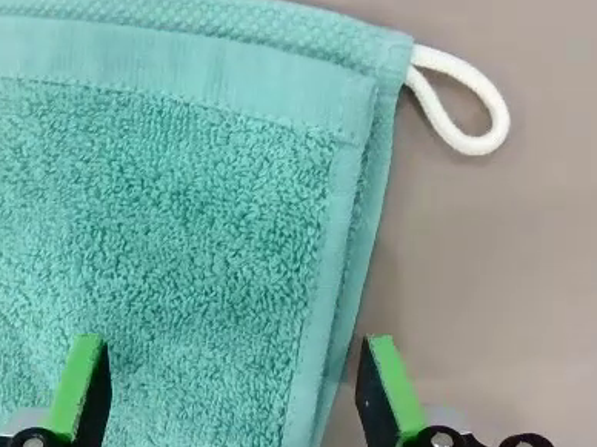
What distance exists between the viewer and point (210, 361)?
0.150 metres

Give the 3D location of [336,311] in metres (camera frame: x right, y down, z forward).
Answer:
(0.010, 0.023, 0.146)

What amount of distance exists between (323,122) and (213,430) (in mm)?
94

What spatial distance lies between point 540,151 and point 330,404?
0.091 meters

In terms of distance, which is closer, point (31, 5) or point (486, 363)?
point (31, 5)

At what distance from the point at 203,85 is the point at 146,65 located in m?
0.015

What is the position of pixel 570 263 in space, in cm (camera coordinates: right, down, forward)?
(7.7, 1.2, 14.5)

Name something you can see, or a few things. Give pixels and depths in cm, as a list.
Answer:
- towel (39, 234): 14.6 cm

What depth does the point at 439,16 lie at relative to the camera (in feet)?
0.423

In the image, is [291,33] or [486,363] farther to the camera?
[486,363]

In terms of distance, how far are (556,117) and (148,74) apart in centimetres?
10.5

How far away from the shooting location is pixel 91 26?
0.422 ft

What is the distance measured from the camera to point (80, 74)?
13.3 cm

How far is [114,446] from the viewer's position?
159 millimetres

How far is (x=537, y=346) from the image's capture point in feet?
0.502

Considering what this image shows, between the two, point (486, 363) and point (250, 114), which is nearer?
point (250, 114)

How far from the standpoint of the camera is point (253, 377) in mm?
151

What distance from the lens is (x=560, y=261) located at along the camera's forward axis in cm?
14.5
